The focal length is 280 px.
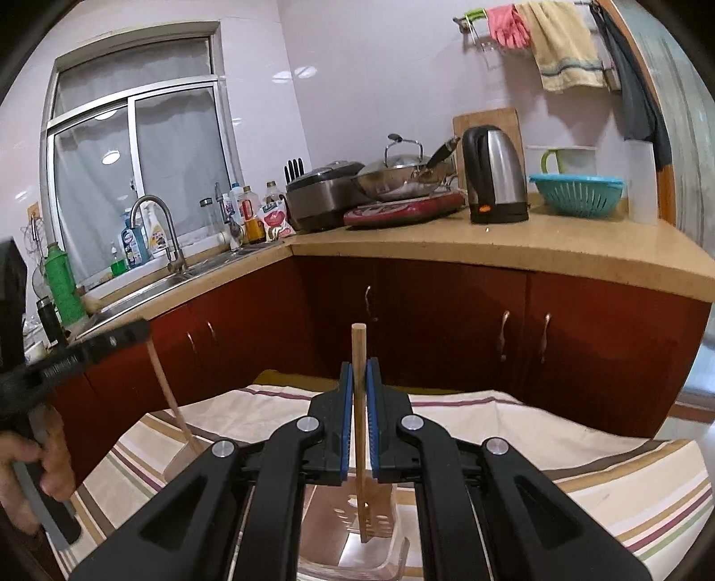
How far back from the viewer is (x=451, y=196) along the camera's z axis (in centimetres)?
76.1

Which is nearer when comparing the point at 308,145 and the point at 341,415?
the point at 341,415

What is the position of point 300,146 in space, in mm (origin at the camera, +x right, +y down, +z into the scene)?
(-347, -936, 1438)

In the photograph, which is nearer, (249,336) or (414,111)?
(249,336)

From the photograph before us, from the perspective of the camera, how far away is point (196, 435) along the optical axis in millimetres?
393

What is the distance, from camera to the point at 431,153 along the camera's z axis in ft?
3.168

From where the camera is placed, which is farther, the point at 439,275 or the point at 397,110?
the point at 397,110

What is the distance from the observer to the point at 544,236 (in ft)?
1.302

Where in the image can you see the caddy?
(358, 554)

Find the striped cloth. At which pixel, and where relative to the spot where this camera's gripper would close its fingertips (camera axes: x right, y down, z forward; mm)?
[559, 429], offset (289, 148, 156)

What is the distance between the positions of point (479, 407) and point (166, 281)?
1068mm

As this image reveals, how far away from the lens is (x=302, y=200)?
941 mm

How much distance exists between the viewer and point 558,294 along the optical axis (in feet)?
1.174

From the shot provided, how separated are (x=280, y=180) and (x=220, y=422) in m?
1.110

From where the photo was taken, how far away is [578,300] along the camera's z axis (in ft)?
1.092

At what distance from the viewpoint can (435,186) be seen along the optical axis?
0.757m

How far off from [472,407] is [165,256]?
1336 millimetres

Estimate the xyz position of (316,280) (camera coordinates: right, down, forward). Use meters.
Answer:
(-0.133, -0.068, 0.862)

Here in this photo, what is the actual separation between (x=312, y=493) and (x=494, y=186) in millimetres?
610

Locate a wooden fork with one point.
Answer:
(360,429)
